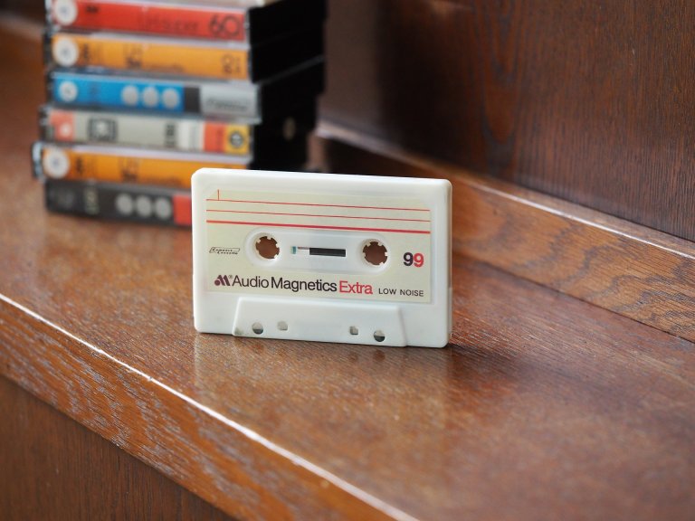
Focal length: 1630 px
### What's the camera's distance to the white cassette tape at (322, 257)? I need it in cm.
61.8

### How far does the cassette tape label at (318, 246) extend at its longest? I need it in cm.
8.5

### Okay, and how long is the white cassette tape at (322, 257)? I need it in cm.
9.7

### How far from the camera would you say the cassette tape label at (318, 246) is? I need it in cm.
61.7

